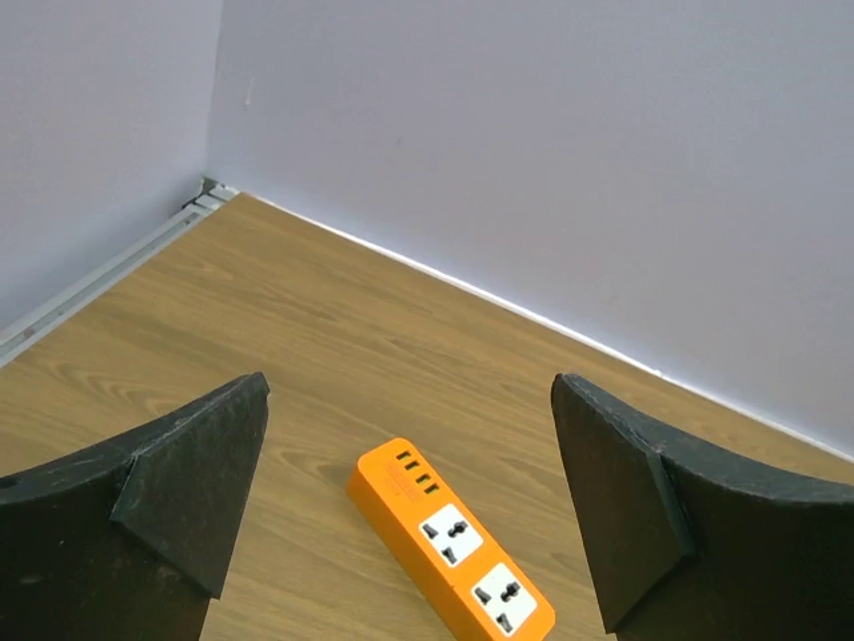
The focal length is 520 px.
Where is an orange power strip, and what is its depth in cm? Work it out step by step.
Position in the image: (478, 590)
Edge pixels: (414, 580), (480, 523)
Apparent size = sqrt((480 - 414)^2 + (580 - 523)^2) = 87 px
Real size ≈ 5.6 cm
Distance = focal length * real size / apparent size = 520 * 5.6 / 87 = 33.5 cm
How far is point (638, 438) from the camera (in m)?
0.095
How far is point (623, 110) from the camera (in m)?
0.515
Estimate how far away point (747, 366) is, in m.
0.649
